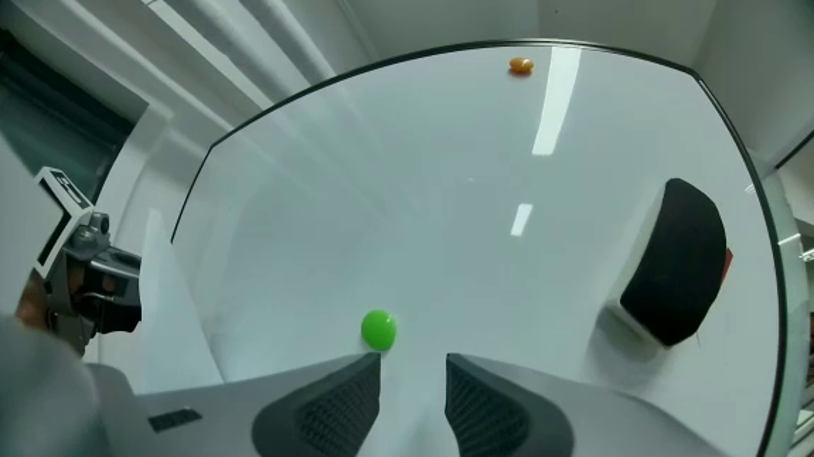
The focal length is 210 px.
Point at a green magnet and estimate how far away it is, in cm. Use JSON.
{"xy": [377, 330], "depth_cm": 15.5}
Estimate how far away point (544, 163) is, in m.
0.16
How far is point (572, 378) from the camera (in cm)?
10.8
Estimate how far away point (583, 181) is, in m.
0.14
